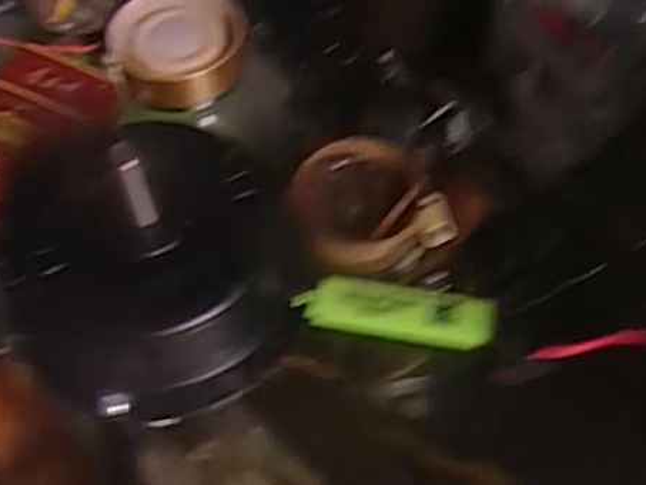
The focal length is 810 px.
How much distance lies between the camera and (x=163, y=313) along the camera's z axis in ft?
0.815

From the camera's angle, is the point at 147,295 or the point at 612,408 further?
the point at 612,408

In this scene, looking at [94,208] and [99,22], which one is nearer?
[94,208]

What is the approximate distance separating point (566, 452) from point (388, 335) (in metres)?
0.204

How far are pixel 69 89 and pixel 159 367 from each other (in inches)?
6.43

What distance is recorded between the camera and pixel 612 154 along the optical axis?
0.363 m

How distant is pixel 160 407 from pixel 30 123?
0.526ft

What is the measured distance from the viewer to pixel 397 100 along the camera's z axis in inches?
16.20

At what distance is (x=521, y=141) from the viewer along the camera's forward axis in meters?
0.355

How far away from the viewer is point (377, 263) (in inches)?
13.01

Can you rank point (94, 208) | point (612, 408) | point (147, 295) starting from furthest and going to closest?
point (612, 408) → point (94, 208) → point (147, 295)

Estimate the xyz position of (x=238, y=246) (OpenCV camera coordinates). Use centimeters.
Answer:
(-2.7, 0.1, 26.1)

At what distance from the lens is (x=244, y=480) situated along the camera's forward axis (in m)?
0.300

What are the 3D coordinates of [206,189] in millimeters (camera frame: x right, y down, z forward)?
(-40, -18, 273)

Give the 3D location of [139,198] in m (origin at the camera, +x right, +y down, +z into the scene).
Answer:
(-0.057, -0.014, 0.250)

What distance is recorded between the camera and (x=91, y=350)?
0.259 m

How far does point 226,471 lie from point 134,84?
0.180m

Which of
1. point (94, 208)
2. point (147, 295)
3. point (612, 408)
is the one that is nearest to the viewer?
point (147, 295)

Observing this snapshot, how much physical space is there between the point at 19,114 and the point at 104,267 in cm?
13.9

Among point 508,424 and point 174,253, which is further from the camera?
point 508,424

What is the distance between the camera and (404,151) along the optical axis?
0.345 metres

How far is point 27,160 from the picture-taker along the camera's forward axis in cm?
33.5

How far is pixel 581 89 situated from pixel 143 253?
0.191m
